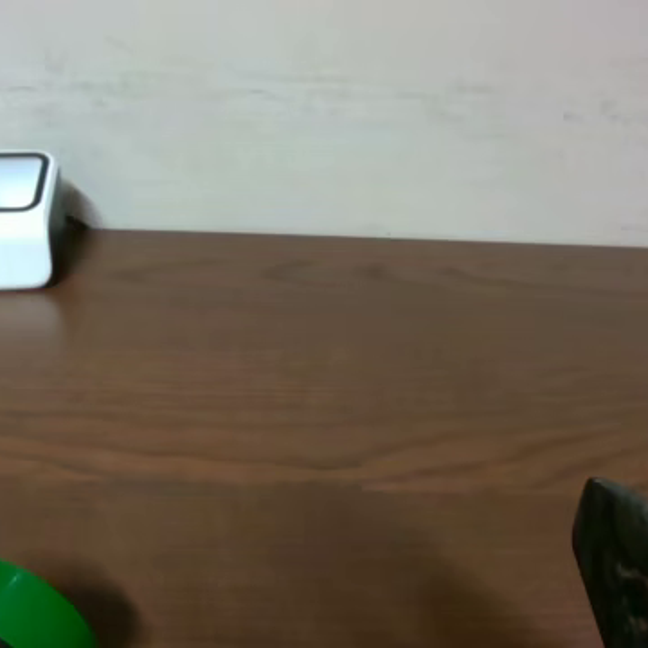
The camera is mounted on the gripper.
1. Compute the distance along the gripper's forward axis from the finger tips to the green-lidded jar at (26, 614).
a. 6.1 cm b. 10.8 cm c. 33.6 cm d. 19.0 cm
a.
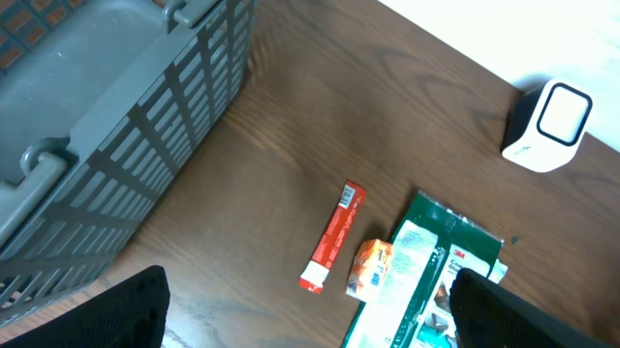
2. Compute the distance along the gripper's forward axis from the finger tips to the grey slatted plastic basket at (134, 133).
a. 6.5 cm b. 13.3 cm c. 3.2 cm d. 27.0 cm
b.
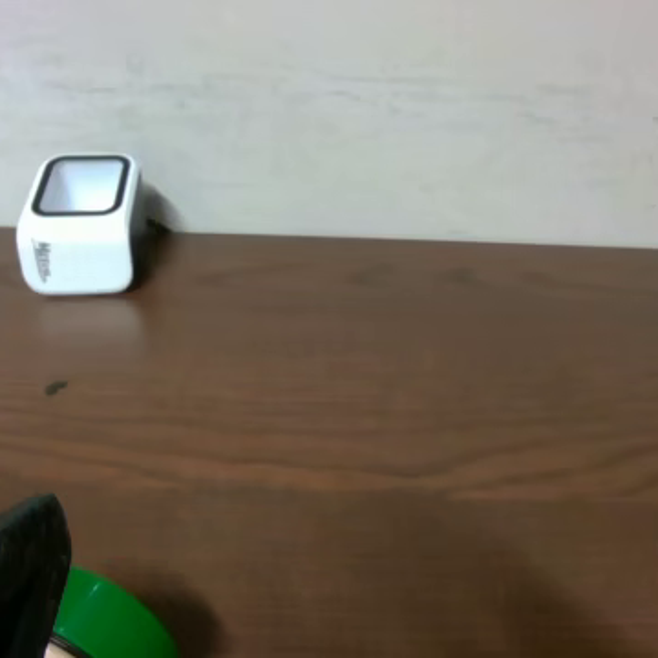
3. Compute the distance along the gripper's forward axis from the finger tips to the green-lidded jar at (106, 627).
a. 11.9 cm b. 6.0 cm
b.
